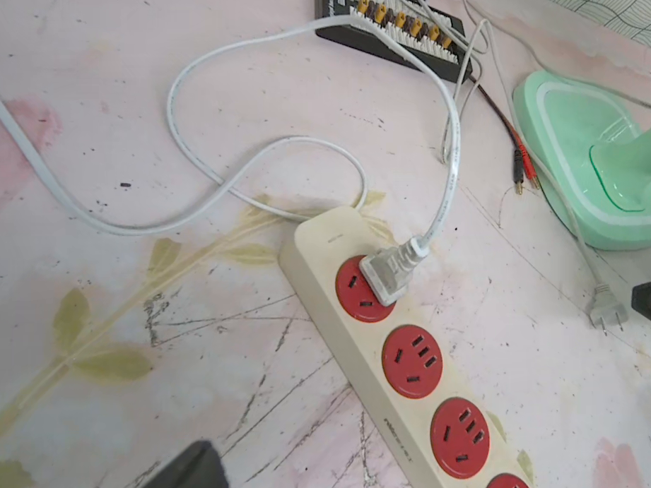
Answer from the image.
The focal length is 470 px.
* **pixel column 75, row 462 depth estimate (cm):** 23.6
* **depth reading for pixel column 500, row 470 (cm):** 25.6
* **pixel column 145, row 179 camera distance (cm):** 29.3
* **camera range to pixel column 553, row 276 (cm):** 36.9
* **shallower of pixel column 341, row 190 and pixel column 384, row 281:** pixel column 384, row 281
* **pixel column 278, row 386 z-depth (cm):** 27.0
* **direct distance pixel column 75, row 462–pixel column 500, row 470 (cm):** 19.5
